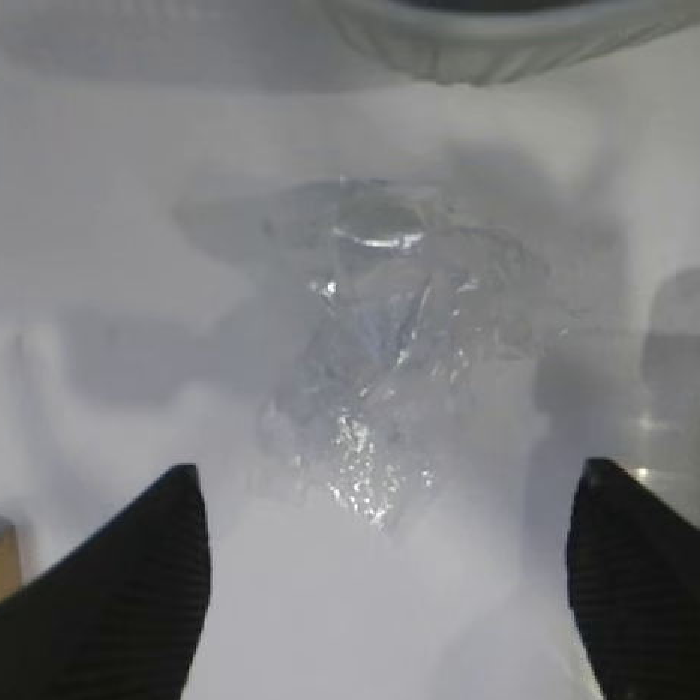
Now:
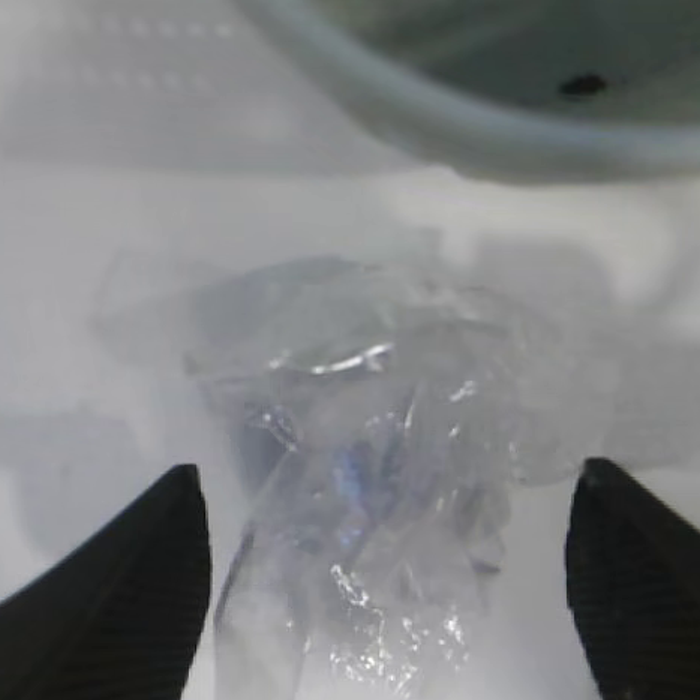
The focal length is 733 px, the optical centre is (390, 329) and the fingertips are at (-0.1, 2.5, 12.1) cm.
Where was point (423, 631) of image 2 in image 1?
[402, 477]
